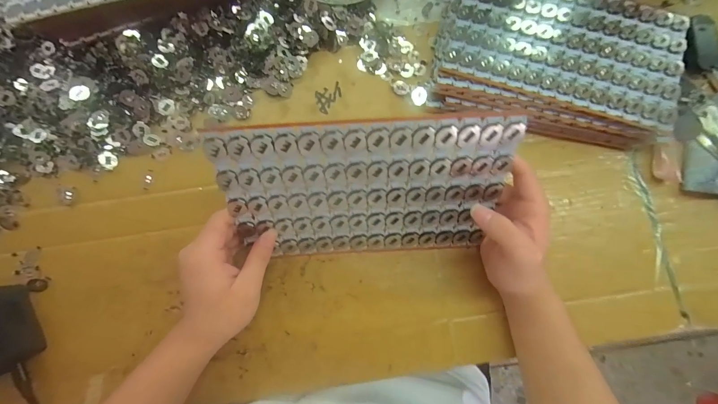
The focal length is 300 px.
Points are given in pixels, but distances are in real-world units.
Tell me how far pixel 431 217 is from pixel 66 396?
41.2 cm

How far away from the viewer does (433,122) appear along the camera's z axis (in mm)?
236

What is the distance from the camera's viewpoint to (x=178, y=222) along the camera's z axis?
35.7cm

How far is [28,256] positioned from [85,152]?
5.06 inches

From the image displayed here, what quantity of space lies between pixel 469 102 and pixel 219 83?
30.3cm

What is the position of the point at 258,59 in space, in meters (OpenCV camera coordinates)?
(-0.125, -0.176, 0.374)

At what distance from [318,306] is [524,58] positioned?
0.36 meters

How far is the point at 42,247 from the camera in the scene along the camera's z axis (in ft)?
1.11

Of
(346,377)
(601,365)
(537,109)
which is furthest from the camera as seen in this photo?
(601,365)

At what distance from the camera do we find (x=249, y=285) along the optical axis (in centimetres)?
27.8

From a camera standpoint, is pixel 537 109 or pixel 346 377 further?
pixel 537 109

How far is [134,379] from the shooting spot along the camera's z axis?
25.7 centimetres

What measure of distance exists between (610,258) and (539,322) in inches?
5.34

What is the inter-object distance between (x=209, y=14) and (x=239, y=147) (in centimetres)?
25.3

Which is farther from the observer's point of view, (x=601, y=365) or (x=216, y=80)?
(x=601, y=365)

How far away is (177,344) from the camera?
263mm

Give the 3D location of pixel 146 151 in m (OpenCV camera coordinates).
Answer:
(-0.252, -0.060, 0.358)

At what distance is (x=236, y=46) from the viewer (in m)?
0.38

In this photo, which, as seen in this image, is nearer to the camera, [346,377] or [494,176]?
[494,176]

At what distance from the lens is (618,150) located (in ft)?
1.14

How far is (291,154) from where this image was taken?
0.24m

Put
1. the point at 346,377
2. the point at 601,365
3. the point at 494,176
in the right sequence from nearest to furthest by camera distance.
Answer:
the point at 494,176
the point at 346,377
the point at 601,365

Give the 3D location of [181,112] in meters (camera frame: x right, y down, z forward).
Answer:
(-0.216, -0.110, 0.367)
